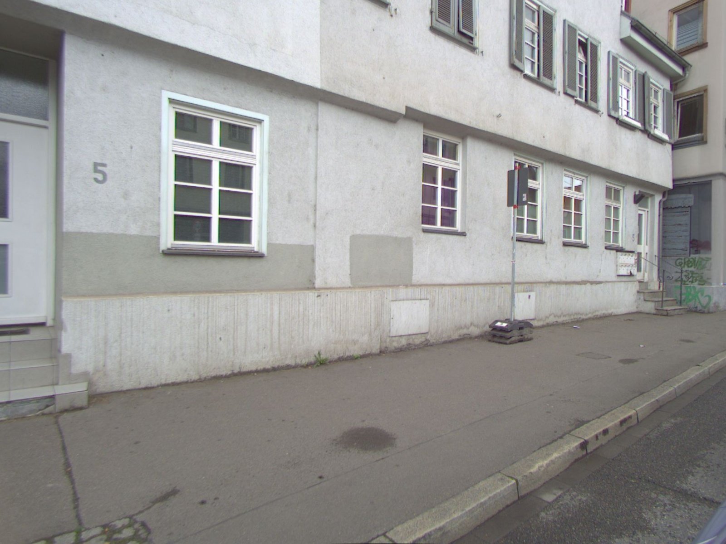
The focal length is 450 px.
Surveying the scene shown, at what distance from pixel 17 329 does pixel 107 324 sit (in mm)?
1114

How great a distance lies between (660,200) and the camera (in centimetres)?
1301

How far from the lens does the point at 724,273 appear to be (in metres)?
12.9

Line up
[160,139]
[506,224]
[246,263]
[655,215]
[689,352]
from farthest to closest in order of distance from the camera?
[655,215], [506,224], [689,352], [246,263], [160,139]

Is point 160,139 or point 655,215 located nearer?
point 160,139

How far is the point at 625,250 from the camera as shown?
1163 cm

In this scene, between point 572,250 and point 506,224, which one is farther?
point 572,250

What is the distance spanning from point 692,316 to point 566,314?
4.02m

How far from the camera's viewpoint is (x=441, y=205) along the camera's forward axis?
7710mm

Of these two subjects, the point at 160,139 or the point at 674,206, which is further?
the point at 674,206

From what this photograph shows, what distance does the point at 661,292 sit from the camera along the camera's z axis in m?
12.5

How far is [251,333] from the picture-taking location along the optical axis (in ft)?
17.7

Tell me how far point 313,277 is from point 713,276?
12814 mm

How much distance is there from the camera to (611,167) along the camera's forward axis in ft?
35.6

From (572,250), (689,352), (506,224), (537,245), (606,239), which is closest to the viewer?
(689,352)

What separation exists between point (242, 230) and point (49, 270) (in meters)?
2.05

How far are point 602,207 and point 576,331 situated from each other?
396 centimetres

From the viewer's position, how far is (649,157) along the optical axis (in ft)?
39.4

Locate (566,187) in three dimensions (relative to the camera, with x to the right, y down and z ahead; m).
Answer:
(4.70, -1.88, 10.11)

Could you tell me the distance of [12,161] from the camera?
4.90m

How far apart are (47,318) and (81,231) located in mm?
1084

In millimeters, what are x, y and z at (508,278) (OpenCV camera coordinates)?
(2849, 124, 8664)

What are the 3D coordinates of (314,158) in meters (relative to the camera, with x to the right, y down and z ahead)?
(-0.64, -1.46, 6.07)
